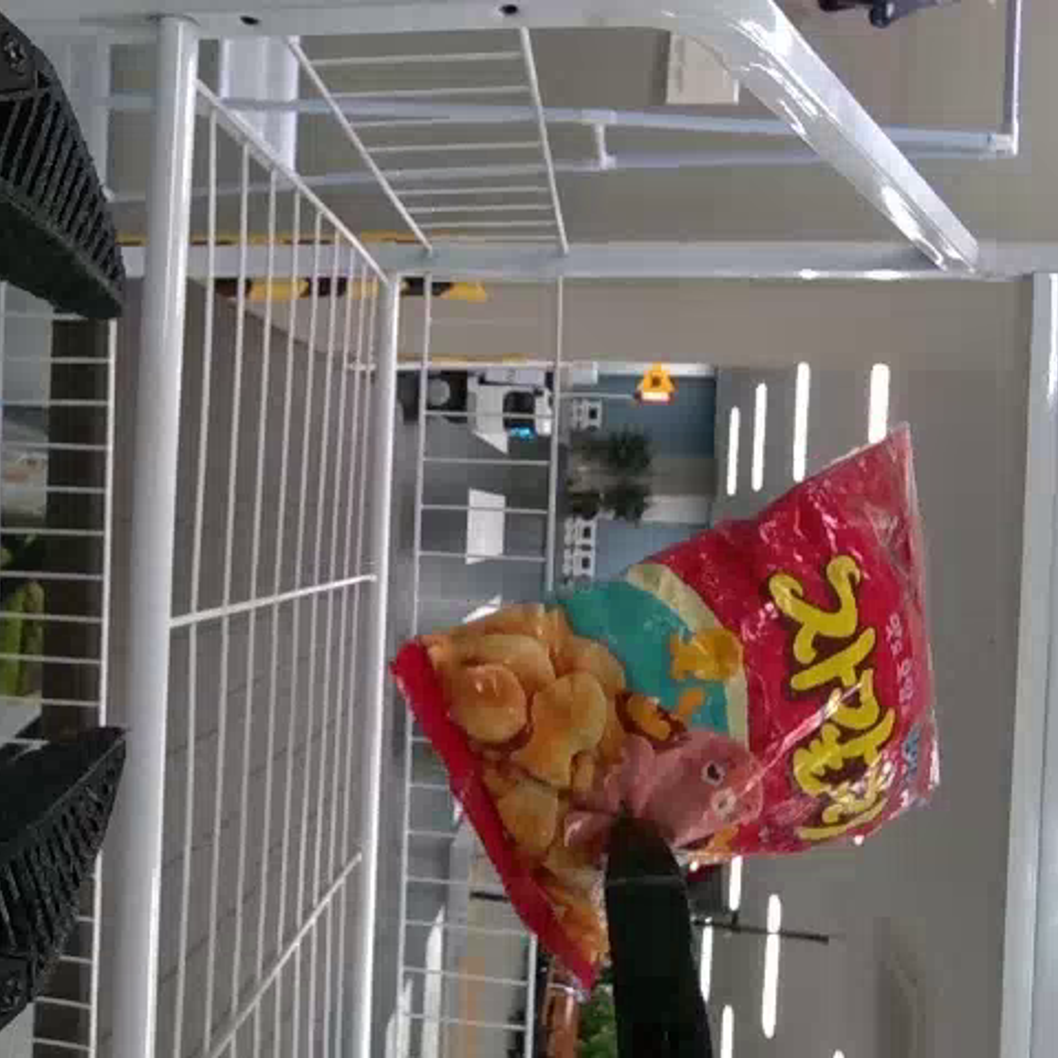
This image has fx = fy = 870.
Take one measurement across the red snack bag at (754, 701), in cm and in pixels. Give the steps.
True span ≈ 19.8 cm
Edges: (475, 824), (923, 628)
Apparent span = √((923 - 475)² + (824 - 628)²) = 489 px
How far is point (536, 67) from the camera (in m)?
1.50
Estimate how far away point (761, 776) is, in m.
0.33
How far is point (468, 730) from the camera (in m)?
0.31
